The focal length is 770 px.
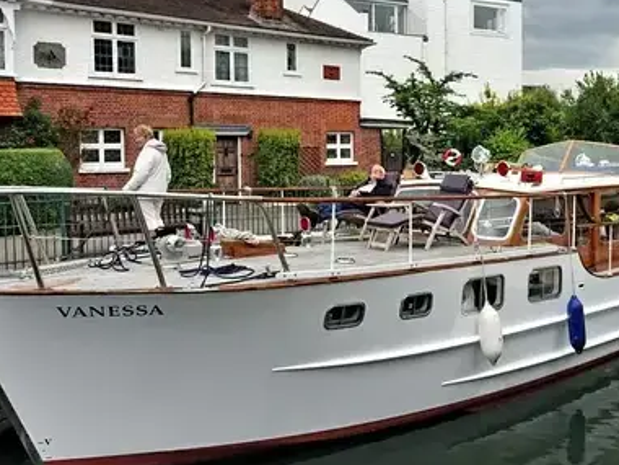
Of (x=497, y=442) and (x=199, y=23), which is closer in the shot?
(x=497, y=442)

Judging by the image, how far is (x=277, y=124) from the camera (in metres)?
26.6

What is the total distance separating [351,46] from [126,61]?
8.77 meters

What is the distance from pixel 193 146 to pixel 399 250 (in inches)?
532

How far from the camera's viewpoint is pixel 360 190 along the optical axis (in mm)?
12046

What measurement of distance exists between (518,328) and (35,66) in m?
16.3

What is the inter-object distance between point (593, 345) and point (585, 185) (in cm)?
251

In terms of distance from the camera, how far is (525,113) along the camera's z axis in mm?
33301

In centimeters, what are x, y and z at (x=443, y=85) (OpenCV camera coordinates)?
(522, -569, 2944)

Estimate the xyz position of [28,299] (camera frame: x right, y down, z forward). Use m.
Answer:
(-2.73, 0.64, 7.63)

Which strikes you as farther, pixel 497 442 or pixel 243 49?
pixel 243 49

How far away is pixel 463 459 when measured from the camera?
30.4 ft

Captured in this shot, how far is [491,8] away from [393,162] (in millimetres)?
14686

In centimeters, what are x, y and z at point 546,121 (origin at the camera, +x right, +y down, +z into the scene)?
(1035, -484, 3304)

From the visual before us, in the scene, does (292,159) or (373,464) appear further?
(292,159)

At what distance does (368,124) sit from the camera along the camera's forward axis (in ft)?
95.7

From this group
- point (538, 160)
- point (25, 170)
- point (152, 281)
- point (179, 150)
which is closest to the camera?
point (152, 281)

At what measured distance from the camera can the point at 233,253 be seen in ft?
32.8

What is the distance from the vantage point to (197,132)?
23.4m

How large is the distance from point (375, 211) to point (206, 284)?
428cm

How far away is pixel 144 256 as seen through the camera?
10002 mm

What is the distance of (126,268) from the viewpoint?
9.36 m

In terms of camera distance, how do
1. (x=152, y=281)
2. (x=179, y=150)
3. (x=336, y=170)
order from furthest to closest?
(x=336, y=170) → (x=179, y=150) → (x=152, y=281)
